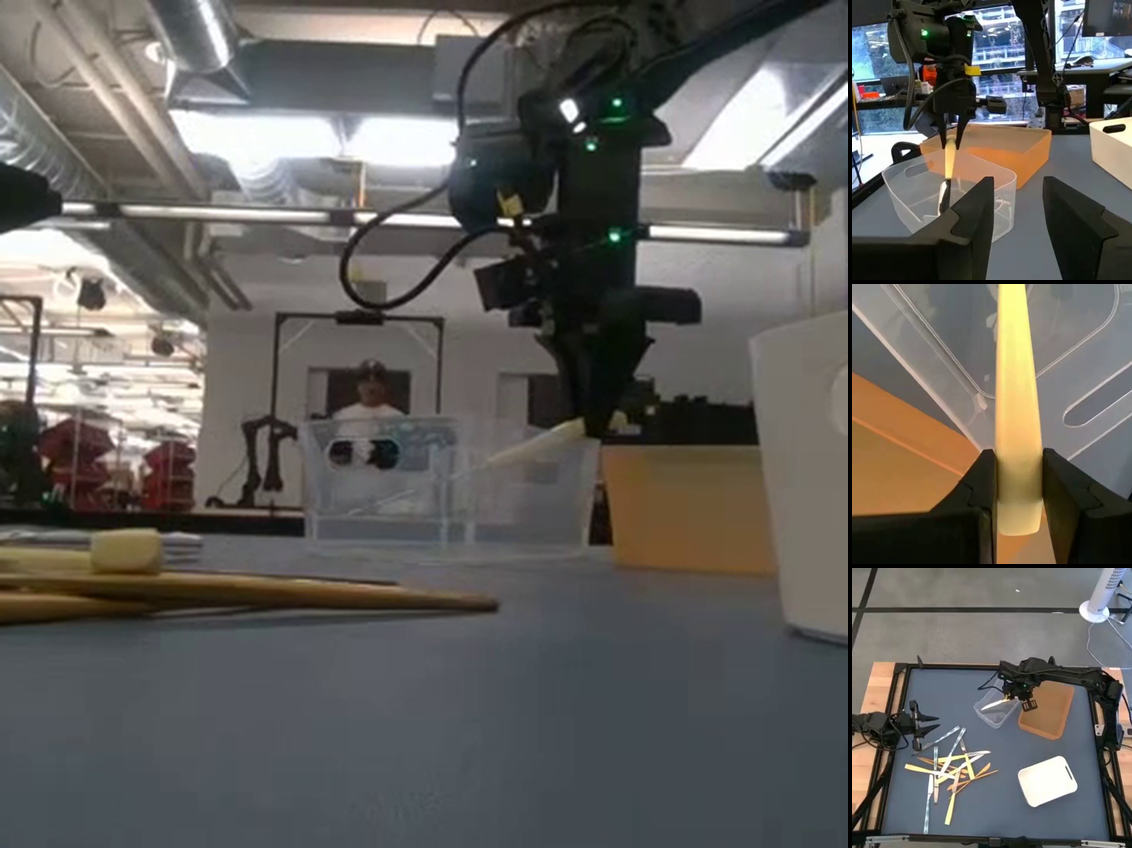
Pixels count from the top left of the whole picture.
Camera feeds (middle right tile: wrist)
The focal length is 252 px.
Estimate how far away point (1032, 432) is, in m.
0.098
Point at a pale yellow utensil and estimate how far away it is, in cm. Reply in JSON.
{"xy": [1014, 401], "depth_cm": 9.9}
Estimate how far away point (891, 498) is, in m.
0.205
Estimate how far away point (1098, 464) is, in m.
0.228
